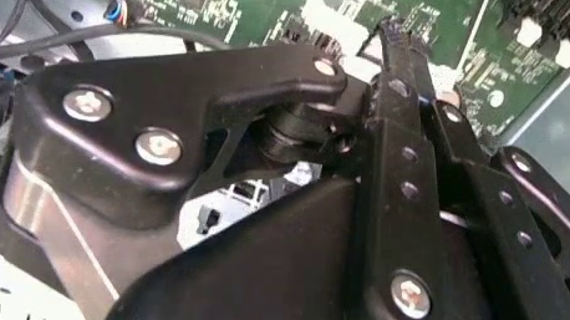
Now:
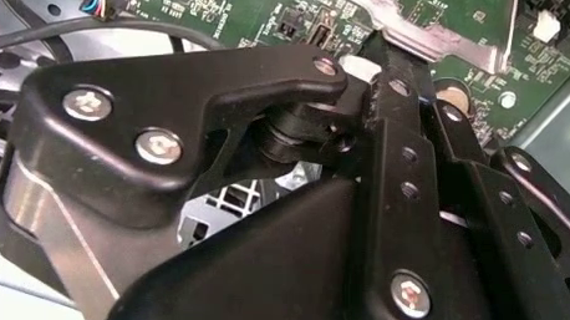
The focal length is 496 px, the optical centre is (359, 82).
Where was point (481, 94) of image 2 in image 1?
[471, 93]
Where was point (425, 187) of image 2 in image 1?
on the gripper
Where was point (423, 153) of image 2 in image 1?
on the gripper
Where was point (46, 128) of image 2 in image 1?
on the gripper
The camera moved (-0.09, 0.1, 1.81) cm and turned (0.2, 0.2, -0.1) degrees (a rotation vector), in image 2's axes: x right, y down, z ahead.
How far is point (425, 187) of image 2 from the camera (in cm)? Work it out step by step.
In image 1: it moves with the camera, so can't triangulate
Estimated depth: about 8.6 cm
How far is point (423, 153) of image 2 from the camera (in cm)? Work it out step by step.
In image 1: it moves with the camera, so can't triangulate
Estimated depth: about 9.6 cm
